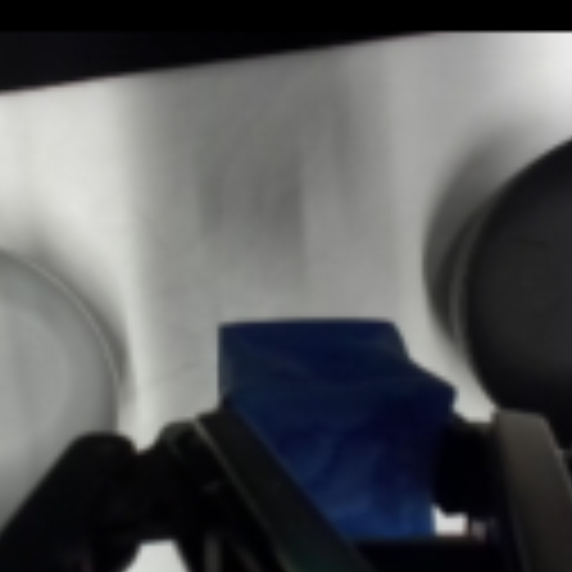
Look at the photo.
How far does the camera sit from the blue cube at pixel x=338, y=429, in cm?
around 12 cm

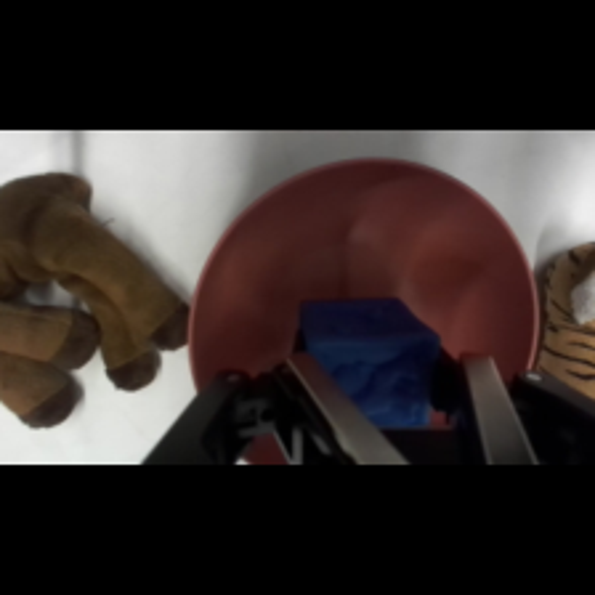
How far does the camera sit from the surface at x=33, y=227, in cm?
around 15 cm

